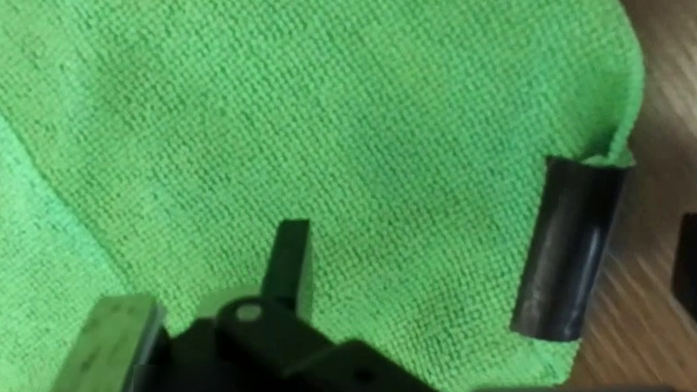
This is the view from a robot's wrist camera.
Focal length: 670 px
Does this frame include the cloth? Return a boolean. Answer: True
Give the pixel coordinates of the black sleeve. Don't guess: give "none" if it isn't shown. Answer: column 572, row 248
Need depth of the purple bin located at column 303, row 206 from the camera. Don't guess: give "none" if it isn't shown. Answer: none
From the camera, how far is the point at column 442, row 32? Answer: 6.4 in.
